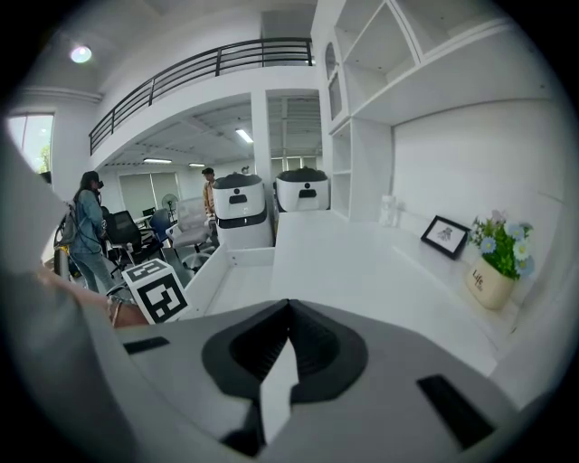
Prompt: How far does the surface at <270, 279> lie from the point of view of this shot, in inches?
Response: 19.3 inches

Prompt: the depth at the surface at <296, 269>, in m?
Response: 0.343 metres

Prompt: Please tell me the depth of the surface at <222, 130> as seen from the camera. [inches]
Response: 114.5 inches

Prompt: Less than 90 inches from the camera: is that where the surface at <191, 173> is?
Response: no

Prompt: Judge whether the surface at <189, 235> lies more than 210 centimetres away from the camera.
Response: no

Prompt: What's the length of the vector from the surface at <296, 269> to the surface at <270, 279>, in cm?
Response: 19.1 centimetres

